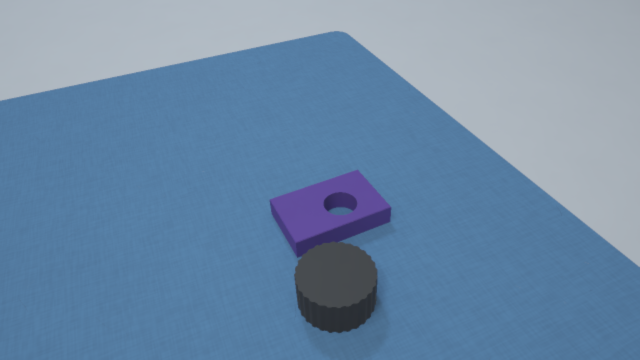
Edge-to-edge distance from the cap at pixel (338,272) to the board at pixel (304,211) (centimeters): 1.6 cm
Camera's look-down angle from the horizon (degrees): 40°
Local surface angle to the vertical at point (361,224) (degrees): 1°
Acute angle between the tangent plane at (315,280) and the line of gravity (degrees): 90°
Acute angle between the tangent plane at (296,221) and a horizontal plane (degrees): 0°
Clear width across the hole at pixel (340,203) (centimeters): 2.4 cm
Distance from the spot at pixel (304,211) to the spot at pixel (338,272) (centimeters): 6.5 cm
